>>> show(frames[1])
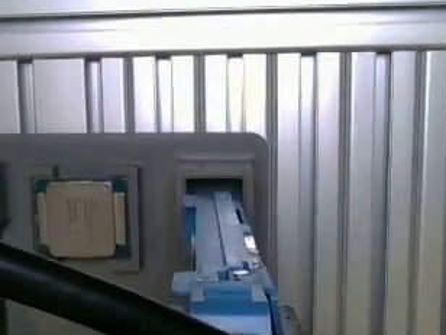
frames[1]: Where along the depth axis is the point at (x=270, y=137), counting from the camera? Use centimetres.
Approximately 32.2 centimetres.

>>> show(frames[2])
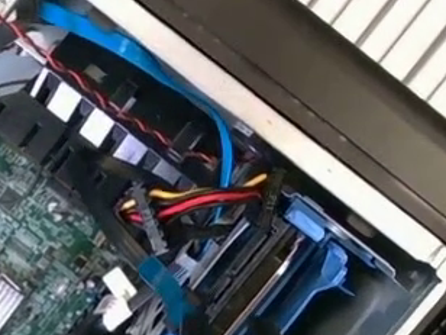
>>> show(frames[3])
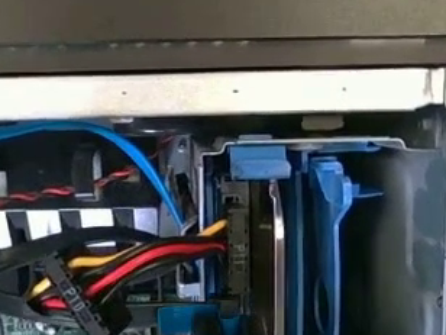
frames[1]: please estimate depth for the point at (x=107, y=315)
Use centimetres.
About 8.0 centimetres from the camera.

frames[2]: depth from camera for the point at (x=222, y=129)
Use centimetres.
About 25.7 centimetres from the camera.

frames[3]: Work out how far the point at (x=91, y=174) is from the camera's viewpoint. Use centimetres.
Estimated at 20.6 centimetres.

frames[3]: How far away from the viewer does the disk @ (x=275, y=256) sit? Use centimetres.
Roughly 17.4 centimetres.

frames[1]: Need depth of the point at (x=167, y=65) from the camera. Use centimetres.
Maybe 31.9 centimetres.

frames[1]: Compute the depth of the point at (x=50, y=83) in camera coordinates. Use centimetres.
32.0 centimetres or so.

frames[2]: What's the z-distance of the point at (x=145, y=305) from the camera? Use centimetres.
I'd estimate 30.7 centimetres.

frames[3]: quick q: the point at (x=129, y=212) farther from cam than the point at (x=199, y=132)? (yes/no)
yes

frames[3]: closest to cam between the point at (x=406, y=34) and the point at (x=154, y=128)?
The nearer one is the point at (x=406, y=34).

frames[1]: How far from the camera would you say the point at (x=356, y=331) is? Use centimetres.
The camera is 33.4 centimetres from the point at (x=356, y=331).

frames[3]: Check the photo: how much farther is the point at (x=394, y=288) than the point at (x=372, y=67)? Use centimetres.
The point at (x=394, y=288) is 5.5 centimetres farther back.

